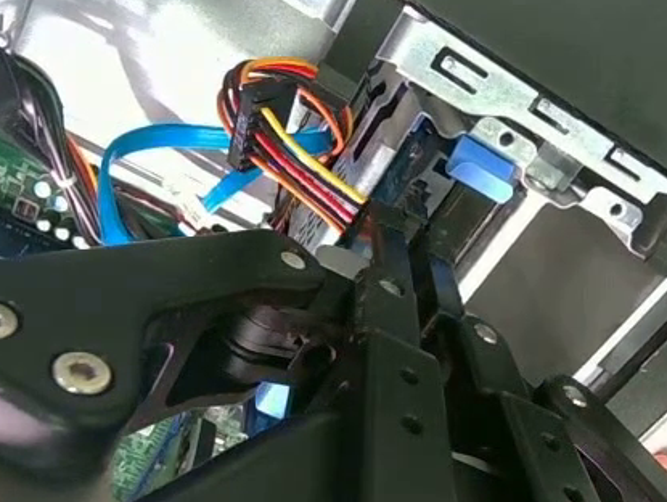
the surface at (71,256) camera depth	3.5 inches
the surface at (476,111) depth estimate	5.5 inches
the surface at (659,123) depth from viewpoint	5.4 inches
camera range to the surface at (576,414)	4.5 inches
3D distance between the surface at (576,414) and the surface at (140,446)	13.1 inches
